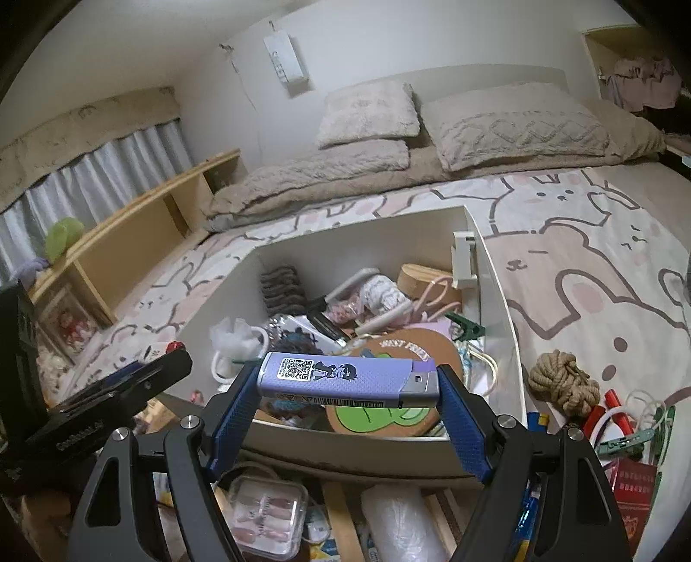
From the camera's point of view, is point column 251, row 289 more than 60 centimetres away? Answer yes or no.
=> No.
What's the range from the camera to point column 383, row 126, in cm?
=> 79.2 centimetres.
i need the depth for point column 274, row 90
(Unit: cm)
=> 95.5 centimetres.
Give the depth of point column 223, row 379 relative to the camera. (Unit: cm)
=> 25.5 centimetres.
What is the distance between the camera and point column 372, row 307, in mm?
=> 314 millimetres.
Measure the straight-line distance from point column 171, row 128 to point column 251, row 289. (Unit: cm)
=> 142.6 centimetres.
